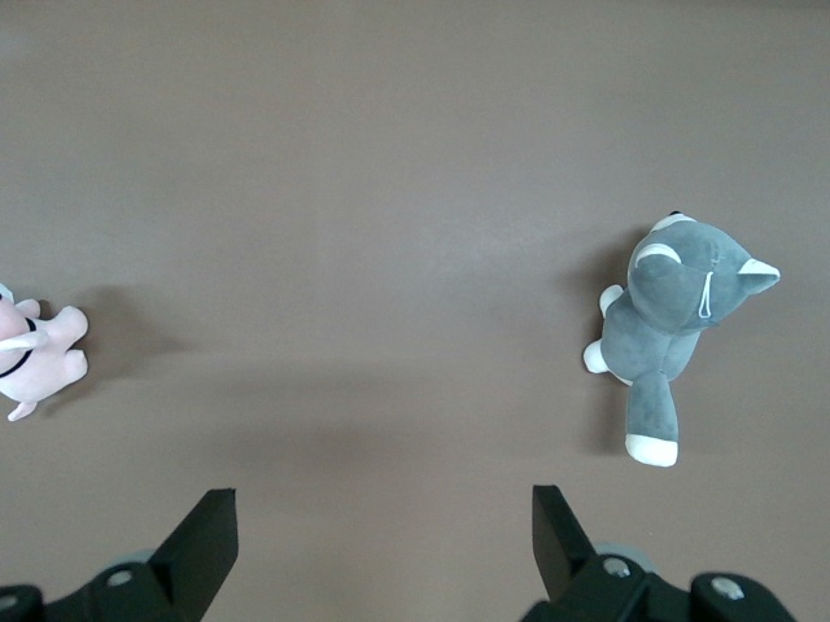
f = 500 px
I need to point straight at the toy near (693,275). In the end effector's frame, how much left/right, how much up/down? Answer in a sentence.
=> The gripper should go 28.1 cm to the right and 5.9 cm up.
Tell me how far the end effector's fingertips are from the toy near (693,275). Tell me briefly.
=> 43.5 cm, roughly.
